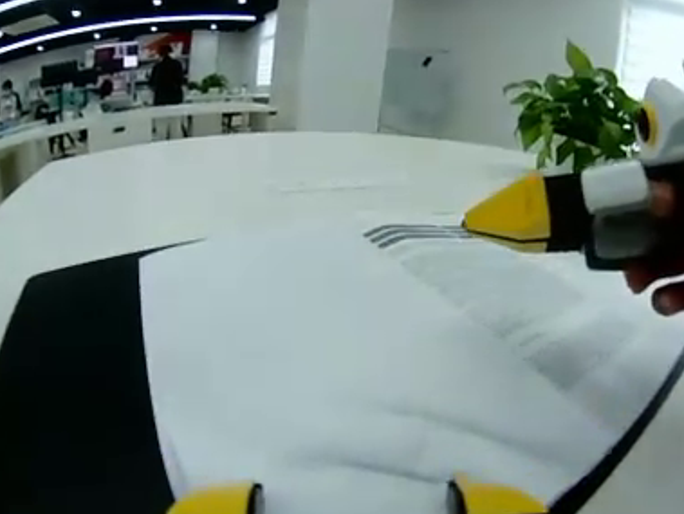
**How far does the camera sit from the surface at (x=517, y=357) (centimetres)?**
Depth: 19.1 centimetres.

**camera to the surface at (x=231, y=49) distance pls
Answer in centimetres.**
Roughly 610.5 centimetres.

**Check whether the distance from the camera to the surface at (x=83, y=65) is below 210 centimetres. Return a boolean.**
false

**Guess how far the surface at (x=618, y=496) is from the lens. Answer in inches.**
Its depth is about 4.4 inches.

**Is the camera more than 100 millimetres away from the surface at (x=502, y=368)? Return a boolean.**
true

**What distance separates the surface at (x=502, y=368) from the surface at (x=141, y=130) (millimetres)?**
Approximately 2256 millimetres.

